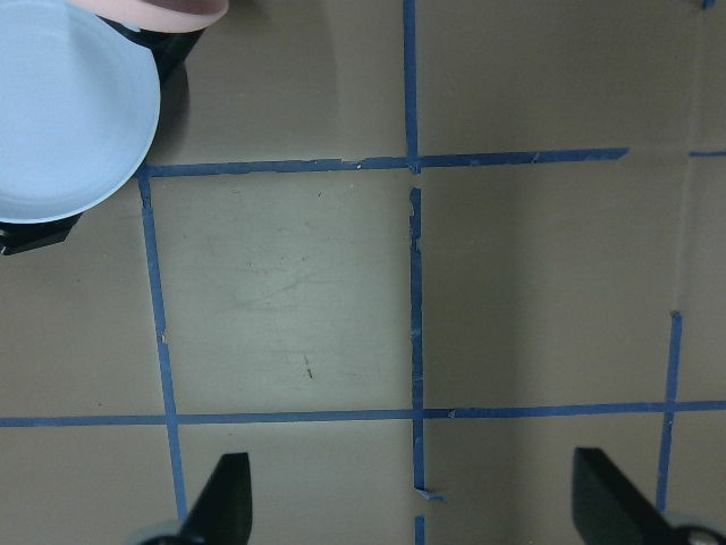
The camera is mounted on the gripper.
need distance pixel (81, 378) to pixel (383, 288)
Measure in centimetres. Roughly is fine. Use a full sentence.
Going straight from pixel (81, 378) to pixel (383, 288) covers 31 centimetres.
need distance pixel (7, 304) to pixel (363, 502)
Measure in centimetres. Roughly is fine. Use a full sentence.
Going straight from pixel (7, 304) to pixel (363, 502) covers 39 centimetres.
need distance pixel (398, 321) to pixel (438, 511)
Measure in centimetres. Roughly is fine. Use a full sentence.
Going straight from pixel (398, 321) to pixel (438, 511) covers 20 centimetres.
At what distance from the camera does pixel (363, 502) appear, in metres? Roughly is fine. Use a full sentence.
The z-distance from the camera to pixel (363, 502) is 0.53 metres.
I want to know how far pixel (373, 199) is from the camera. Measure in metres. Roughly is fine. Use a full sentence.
From the lens, pixel (373, 199) is about 0.47 metres away.
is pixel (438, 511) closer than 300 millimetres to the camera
No.
